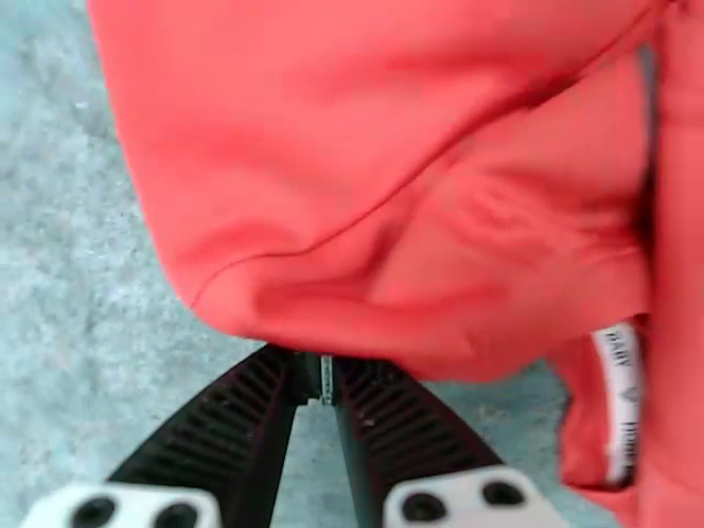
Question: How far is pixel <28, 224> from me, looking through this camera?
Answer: approximately 5.1 in

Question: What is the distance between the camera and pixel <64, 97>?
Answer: approximately 4.9 in

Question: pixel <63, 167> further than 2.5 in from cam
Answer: yes

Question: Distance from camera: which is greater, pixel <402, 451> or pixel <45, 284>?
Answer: pixel <45, 284>

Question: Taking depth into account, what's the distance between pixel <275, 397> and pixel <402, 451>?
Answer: approximately 1.1 in

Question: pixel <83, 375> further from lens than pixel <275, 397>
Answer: yes

